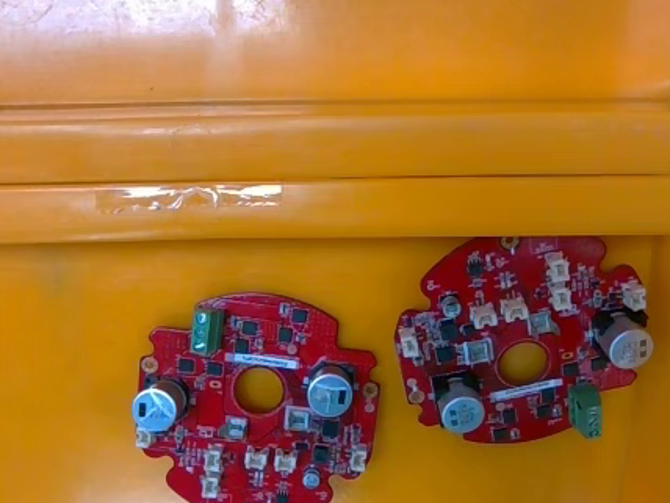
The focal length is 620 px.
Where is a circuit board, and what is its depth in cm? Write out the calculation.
Location: (215, 453)
Endpoints: (138, 391), (374, 423)
Apparent size = √((374 − 138)² + (423 − 391)²) = 238 px
Real size ≈ 8.8 cm
Distance = focal length × real size / apparent size = 620 × 8.8 / 238 = 22.9 cm
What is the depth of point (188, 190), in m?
0.156
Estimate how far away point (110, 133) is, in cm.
15.2
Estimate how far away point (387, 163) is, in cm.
15.4
